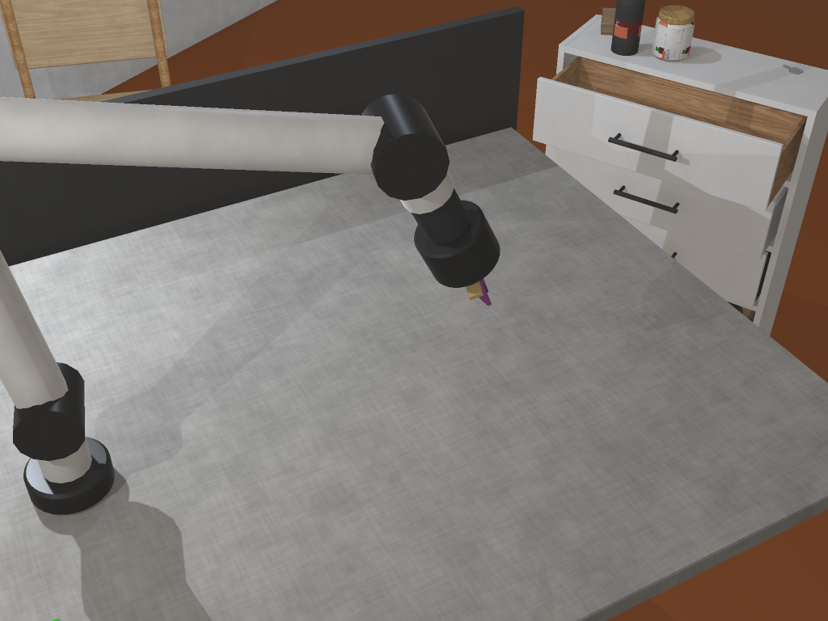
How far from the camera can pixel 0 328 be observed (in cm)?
104.8

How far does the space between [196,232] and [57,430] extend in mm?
580

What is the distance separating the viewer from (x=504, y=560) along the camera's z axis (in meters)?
1.156

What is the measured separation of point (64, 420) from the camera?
112.6 centimetres

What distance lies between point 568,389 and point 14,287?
2.291 ft

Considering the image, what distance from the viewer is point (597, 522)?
1.197m

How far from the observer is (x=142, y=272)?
156.9cm

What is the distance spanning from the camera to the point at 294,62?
1624mm

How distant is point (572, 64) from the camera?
2359 millimetres

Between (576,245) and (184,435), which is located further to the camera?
(576,245)

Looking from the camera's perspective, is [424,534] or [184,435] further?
[184,435]

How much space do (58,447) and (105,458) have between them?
0.289 feet

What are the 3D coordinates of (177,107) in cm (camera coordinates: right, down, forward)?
(-22.1, -19.0, 97.2)

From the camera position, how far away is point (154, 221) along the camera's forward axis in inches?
65.35

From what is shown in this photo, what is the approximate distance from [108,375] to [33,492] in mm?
236

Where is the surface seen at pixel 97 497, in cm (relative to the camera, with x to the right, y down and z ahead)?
(-36.9, 21.8, 121.2)

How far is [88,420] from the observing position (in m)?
1.327

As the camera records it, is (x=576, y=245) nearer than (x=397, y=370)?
No

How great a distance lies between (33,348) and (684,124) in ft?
4.766

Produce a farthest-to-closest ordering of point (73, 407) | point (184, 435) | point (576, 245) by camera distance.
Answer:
1. point (576, 245)
2. point (184, 435)
3. point (73, 407)

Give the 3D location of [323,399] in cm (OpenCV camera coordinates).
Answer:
(-11.8, 11.6, 135.6)

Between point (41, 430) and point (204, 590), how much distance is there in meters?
0.248

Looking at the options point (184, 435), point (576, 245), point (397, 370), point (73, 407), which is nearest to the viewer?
point (73, 407)
